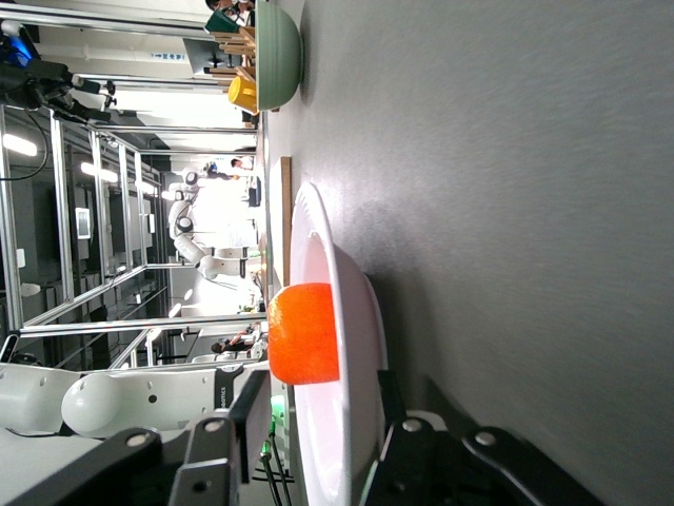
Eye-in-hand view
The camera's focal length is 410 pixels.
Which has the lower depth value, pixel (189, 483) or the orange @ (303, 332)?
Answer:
Pixel (189, 483) is the nearer one.
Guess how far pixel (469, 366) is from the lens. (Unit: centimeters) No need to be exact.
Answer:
I'd estimate 13 cm.
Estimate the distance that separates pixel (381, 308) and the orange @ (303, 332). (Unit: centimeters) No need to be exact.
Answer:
approx 4 cm
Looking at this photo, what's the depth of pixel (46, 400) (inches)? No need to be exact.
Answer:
27 in from the camera.
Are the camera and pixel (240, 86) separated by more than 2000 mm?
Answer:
no
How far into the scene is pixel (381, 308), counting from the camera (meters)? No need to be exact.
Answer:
About 0.22 m from the camera.
